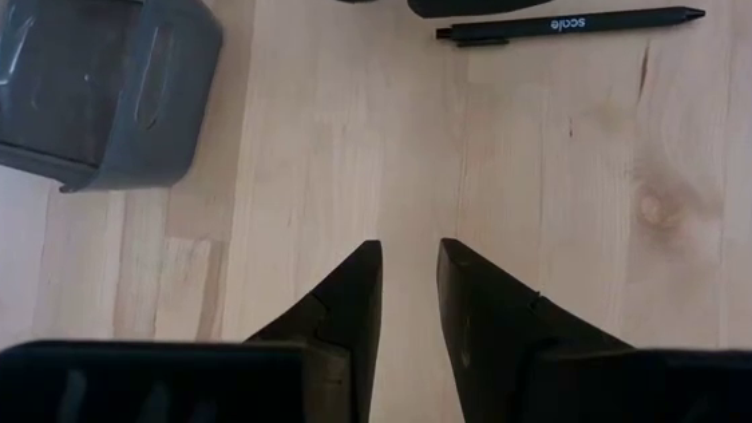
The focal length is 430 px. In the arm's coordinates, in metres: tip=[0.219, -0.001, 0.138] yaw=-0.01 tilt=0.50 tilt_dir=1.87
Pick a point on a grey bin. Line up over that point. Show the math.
Grey bin: at (80, 32)
Where the gripper would land: (428, 249)
Gap right in the picture ~ -0.246 m
Gap up in the picture ~ 0.155 m
Picture right, in the arm's axes = (cos(yaw), sin(yaw)) = (cos(-0.01), sin(-0.01)) = (1.000, -0.010)
Picture up, in the arm's axes = (-sin(yaw), cos(yaw)) = (0.010, 1.000)
Move = gap right * picture right + gap up * picture up = -0.246 * (1.000, -0.010) + 0.155 * (0.010, 1.000) = (-0.244, 0.157) m
New position = tip + move = (0.219, -0.001) + (-0.244, 0.157) = (-0.025, 0.156) m
Distance to move = sqrt((-0.244)**2 + 0.157**2) = 0.290 m
Lined up to begin with (within 0.02 m)? 0.290 >= 0.02, so no
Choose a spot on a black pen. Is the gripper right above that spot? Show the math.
Black pen: at (491, 32)
Where the gripper would land: (428, 249)
Gap right in the picture ~ 0.040 m
Gap up in the picture ~ 0.127 m
Picture right, in the arm's axes = (cos(yaw), sin(yaw)) = (cos(-0.01), sin(-0.01)) = (1.000, -0.010)
Picture up, in the arm's axes = (-sin(yaw), cos(yaw)) = (0.010, 1.000)
Move = gap right * picture right + gap up * picture up = 0.040 * (1.000, -0.010) + 0.127 * (0.010, 1.000) = (0.041, 0.127) m
New position = tip + move = (0.219, -0.001) + (0.041, 0.127) = (0.260, 0.126) m
Distance to move = sqrt(0.041**2 + 0.127**2) = 0.133 m
Lined up (within 0.02 m)? 0.133 >= 0.02, so no
